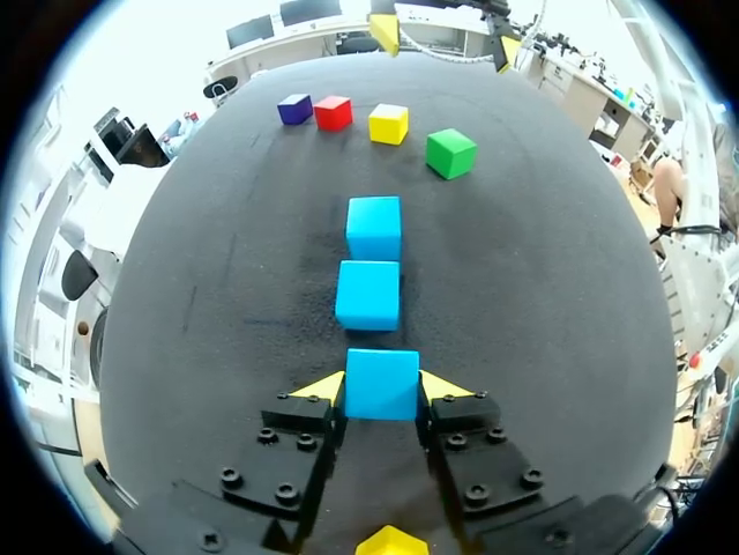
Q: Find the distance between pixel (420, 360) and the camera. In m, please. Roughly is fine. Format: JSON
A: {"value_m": 0.13}
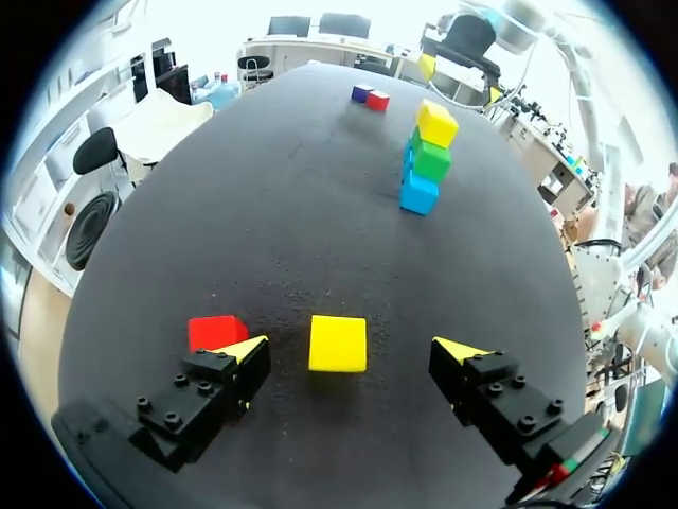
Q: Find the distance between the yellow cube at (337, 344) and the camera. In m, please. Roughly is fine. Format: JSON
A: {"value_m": 0.12}
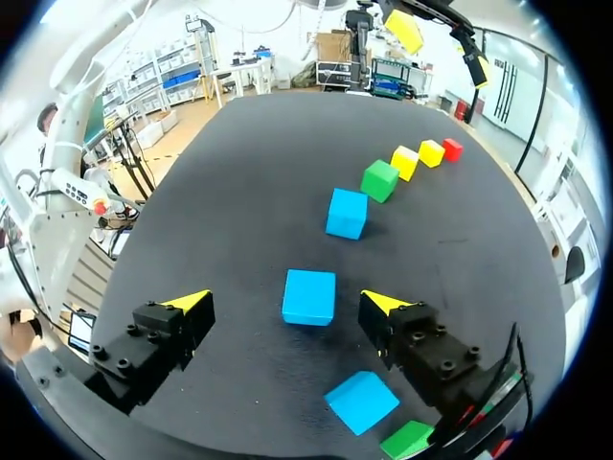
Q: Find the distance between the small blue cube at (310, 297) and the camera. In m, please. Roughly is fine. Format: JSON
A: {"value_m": 0.11}
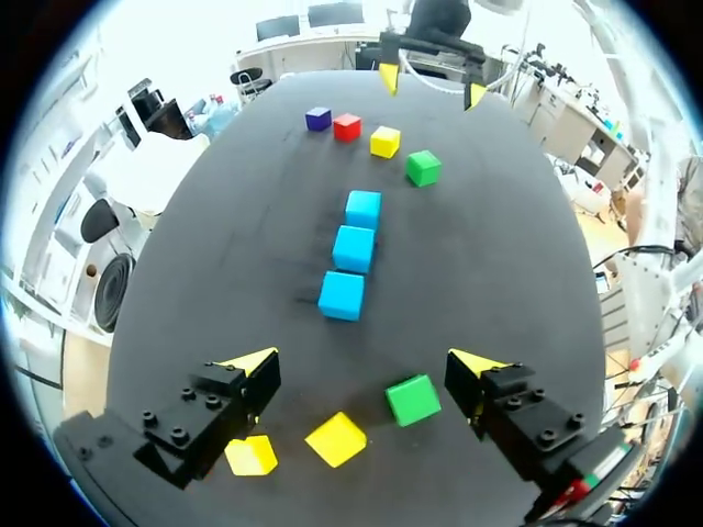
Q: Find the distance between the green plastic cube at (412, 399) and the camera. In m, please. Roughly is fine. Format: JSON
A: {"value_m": 0.14}
